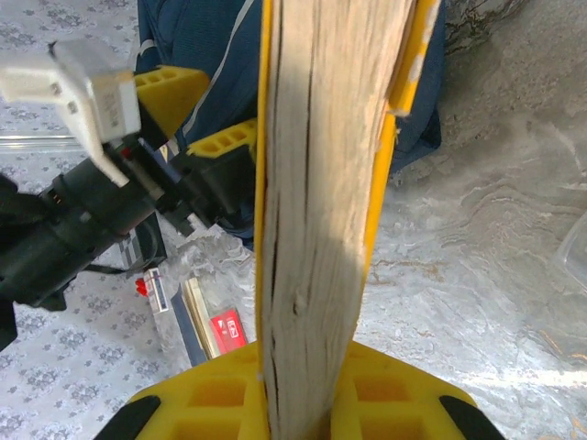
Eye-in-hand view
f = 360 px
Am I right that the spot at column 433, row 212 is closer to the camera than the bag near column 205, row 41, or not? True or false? True.
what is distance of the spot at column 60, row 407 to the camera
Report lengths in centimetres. About 71.6 cm.
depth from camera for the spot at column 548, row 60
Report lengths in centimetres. About 17.1 cm.
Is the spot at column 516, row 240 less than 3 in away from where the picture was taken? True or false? False.
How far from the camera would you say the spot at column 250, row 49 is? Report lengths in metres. About 0.239 m.
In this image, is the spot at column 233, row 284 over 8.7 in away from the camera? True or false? True.
